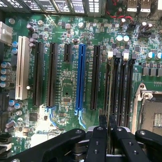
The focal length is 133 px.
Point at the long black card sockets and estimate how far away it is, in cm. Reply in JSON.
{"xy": [95, 77], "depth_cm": 18.6}
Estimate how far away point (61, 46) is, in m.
0.19
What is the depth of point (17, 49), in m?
0.18
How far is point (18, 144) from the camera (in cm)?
19.2
